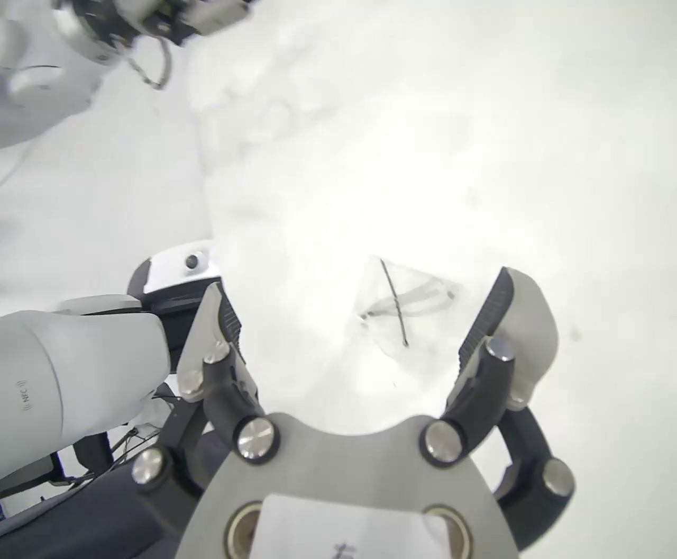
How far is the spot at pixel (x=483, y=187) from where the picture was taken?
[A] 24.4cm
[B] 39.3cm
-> A
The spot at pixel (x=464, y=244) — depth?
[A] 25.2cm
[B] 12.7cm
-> A
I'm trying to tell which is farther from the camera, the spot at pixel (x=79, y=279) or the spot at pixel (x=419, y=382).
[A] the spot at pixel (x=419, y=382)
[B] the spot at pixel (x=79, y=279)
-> B
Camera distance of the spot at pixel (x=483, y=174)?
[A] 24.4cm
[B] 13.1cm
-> A
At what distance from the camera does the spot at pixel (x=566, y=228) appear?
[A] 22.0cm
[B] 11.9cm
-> A
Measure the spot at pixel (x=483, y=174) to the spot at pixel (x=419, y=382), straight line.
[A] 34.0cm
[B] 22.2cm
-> B
